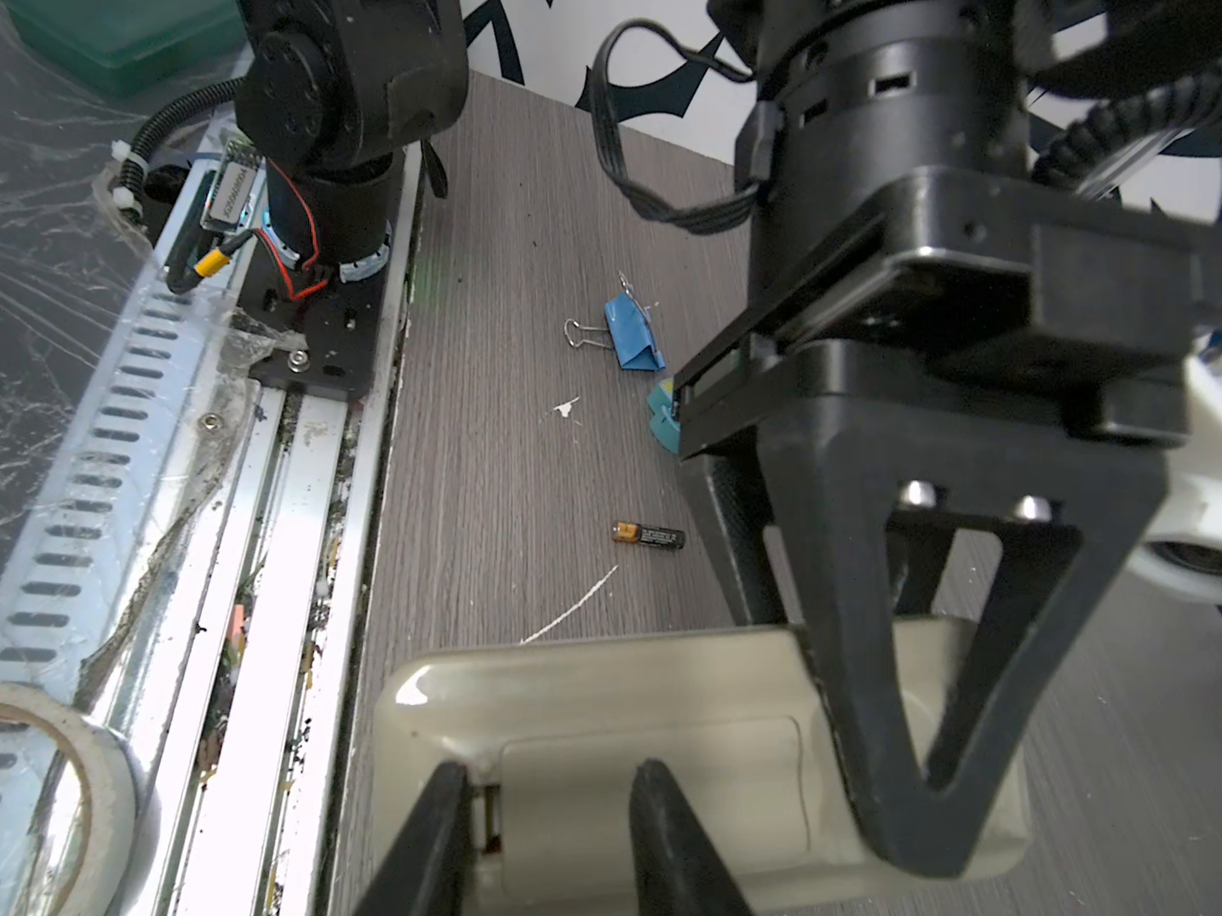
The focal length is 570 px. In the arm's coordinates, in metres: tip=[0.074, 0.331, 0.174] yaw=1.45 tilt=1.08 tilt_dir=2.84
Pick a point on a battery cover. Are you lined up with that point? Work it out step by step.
Battery cover: pixel (713, 795)
Spot straight below the gripper: (543, 790)
Gap right in the picture ~ 0.031 m
Gap up in the picture ~ 0.000 m
Picture right, in the arm's axes = (cos(yaw), sin(yaw)) = (cos(1.45), sin(1.45)) = (0.121, 0.993)
Picture up, in the arm's axes = (-sin(yaw), cos(yaw)) = (-0.993, 0.121)
Move = gap right * picture right + gap up * picture up = 0.031 * (0.121, 0.993) + 0.000 * (-0.993, 0.121) = (0.004, 0.031) m
Goal = tip + move = (0.074, 0.331) + (0.004, 0.031) = (0.078, 0.362) m
Distance to move = sqrt(0.004**2 + 0.031**2) = 0.031 m
Lined up (within 0.02 m)? 0.031 >= 0.02, so no
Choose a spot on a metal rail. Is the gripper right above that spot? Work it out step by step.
Metal rail: pixel (269, 564)
Spot straight below the gripper: (543, 790)
Gap right in the picture ~ -0.074 m
Gap up in the picture ~ 0.097 m
Picture right, in the arm's axes = (cos(yaw), sin(yaw)) = (cos(1.45), sin(1.45)) = (0.121, 0.993)
Picture up, in the arm's axes = (-sin(yaw), cos(yaw)) = (-0.993, 0.121)
Move = gap right * picture right + gap up * picture up = -0.074 * (0.121, 0.993) + 0.097 * (-0.993, 0.121) = (-0.105, -0.062) m
Goal = tip + move = (0.074, 0.331) + (-0.105, -0.062) = (-0.031, 0.269) m
Distance to move = sqrt((-0.105)**2 + (-0.062)**2) = 0.122 m
Lined up (within 0.02 m)? 0.122 >= 0.02, so no
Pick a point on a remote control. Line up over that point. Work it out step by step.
Remote control: pixel (596, 695)
Spot straight below the gripper: (543, 790)
Gap right in the picture ~ 0.009 m
Gap up in the picture ~ 0.014 m
Picture right, in the arm's axes = (cos(yaw), sin(yaw)) = (cos(1.45), sin(1.45)) = (0.121, 0.993)
Picture up, in the arm's axes = (-sin(yaw), cos(yaw)) = (-0.993, 0.121)
Move = gap right * picture right + gap up * picture up = 0.009 * (0.121, 0.993) + 0.014 * (-0.993, 0.121) = (-0.013, 0.011) m
Goal = tip + move = (0.074, 0.331) + (-0.013, 0.011) = (0.061, 0.342) m
Distance to move = sqrt((-0.013)**2 + 0.011**2) = 0.017 m
Lined up before the move (within 0.02 m)? 0.017 < 0.02, so yes
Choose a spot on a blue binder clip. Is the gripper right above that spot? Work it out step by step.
Blue binder clip: pixel (632, 334)
Spot straight below the gripper: (543, 790)
Gap right in the picture ~ 0.108 m
Gap up in the picture ~ 0.268 m
Picture right, in the arm's axes = (cos(yaw), sin(yaw)) = (cos(1.45), sin(1.45)) = (0.121, 0.993)
Picture up, in the arm's axes = (-sin(yaw), cos(yaw)) = (-0.993, 0.121)
Move = gap right * picture right + gap up * picture up = 0.108 * (0.121, 0.993) + 0.268 * (-0.993, 0.121) = (-0.253, 0.140) m
Goal = tip + move = (0.074, 0.331) + (-0.253, 0.140) = (-0.179, 0.471) m
Distance to move = sqrt((-0.253)**2 + 0.140**2) = 0.289 m
Lined up (within 0.02 m)? 0.289 >= 0.02, so no
